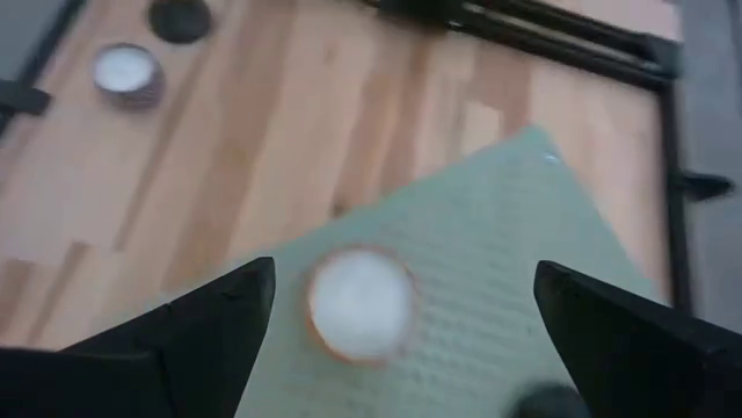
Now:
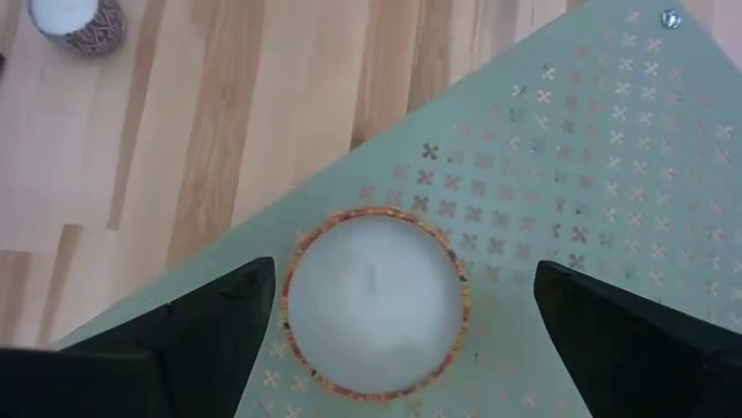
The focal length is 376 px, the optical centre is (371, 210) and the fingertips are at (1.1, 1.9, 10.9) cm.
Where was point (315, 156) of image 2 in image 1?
[302, 214]
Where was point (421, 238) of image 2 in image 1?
[393, 273]
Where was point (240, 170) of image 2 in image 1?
[239, 216]
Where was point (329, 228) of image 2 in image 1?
[335, 259]
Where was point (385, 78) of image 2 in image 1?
[363, 161]
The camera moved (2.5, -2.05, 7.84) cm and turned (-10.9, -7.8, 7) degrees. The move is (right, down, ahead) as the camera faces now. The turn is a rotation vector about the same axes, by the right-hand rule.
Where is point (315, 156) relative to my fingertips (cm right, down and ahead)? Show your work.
Match in image 1: (302, 214)
Lens distortion: small
Without the rotation = (302, 214) rotated by (10.9, 7.8, -7) degrees = (350, 148)
Shift in x = 350 - 315 = 35 px
Pixels from centre = 350 - 371 = -21 px
Depth = (focal length * move right - pixels from centre * move ahead) / shift = (376 * 2.5 - (-21) * 7.84) / 35 = (940 - (-164.64)) / 35 = 1104.64 / 35 = 31.6 cm
Right of the camera = (x - centre x) * depth / focal length = (315 - 371) * 31.6 / 376 = -4.7 cm
Down from the camera = (y - centre y) * depth / focal length = (156 - 210) * 31.6 / 376 = -4.5 cm
From the fingertips = (right, down, depth) - fingertips = (-4.7, -4.5, 31.6) - (1.1, 1.9, 10.9) = (-5.8, -6.4, 20.7) cm
Would closing now pinch that exact spot? no
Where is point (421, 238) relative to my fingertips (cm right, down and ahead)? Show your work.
Match in image 1: (393, 273)
Lens distortion: small
Without the rotation = (393, 273) rotated by (10.9, 7.8, -7) degrees = (448, 195)
Shift in y = 195 - 238 = -43 px
Pixels from centre = 195 - 210 = -15 px
Depth = (focal length * move down - pixels from centre * move ahead) / shift = (376 * (-2.05) - (-15) * 7.84) / (-43) = (-770.8 - (-117.6)) / (-43) = -653.2 / (-43) = 15.2 cm
Right of the camera = (x - centre x) * depth / focal length = (421 - 371) * 15.2 / 376 = 2.0 cm
Down from the camera = (y - centre y) * depth / focal length = (238 - 210) * 15.2 / 376 = 1.1 cm
From the fingertips = (right, down, depth) - fingertips = (2.0, 1.1, 15.2) - (1.1, 1.9, 10.9) = (0.9, -0.8, 4.3) cm
Would closing now pinch that exact spot? no
